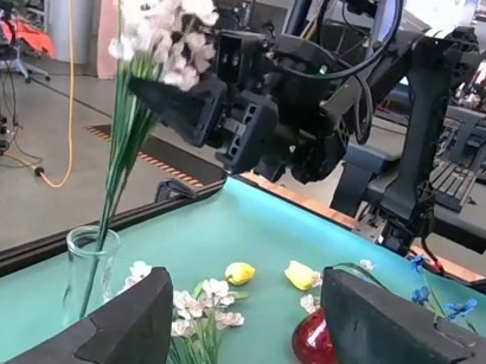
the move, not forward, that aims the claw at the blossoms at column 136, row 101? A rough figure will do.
Left: 74 millimeters / up: 37 millimeters
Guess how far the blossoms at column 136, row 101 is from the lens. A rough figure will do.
309 millimeters
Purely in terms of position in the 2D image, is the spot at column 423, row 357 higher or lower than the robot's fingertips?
Lower
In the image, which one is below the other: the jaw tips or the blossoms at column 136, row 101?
The jaw tips
